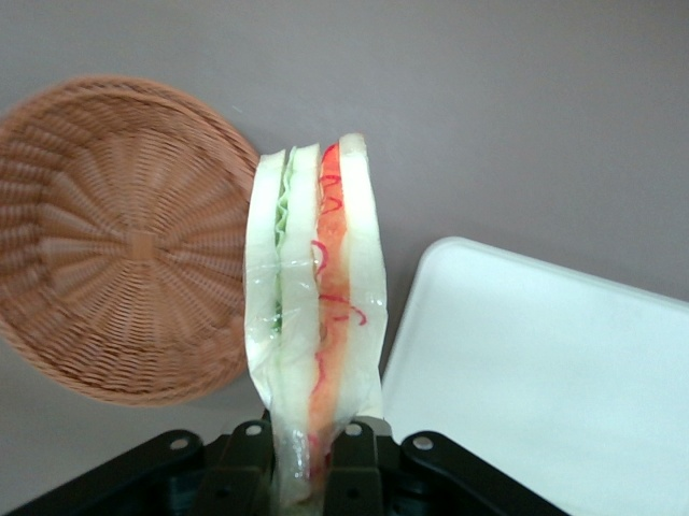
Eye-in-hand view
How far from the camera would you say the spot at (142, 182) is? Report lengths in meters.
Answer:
roughly 0.392 m
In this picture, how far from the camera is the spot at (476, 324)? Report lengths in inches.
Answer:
roughly 16.6 in
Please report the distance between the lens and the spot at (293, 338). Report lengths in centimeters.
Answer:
roughly 13.1 cm
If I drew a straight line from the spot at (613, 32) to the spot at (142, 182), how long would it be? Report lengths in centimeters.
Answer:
roughly 45.3 cm
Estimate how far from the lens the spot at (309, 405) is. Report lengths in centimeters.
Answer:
roughly 12.2 cm
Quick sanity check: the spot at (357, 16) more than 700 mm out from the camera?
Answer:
no
